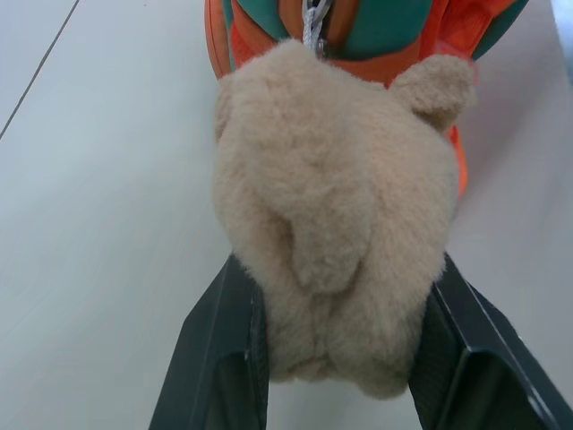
Find the distance between the plush toy at pixel column 336, row 198 and the camera. Measure in centimetres. Roughly is fine. Return JSON. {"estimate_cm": 6}
What distance is there between pixel column 334, row 218 and pixel column 502, row 335 (centimetres)? Roughly is fine. Return JSON. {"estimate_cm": 4}
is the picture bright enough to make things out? yes, it's lit well enough to see the main things clearly.
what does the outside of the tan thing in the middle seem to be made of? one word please plush
Let me know the depth of pixel column 258, row 215. Measure in centimetres. Roughly is fine. Return JSON. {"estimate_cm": 7}
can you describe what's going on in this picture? a fuzzy tan plush item is in the middle of the view, between the dark fingers of a gripper. behind it is something orange and dark green with a greyish cord or strap on it. the surface underneath is plain and pale, with a thin dark line near the top left corner.
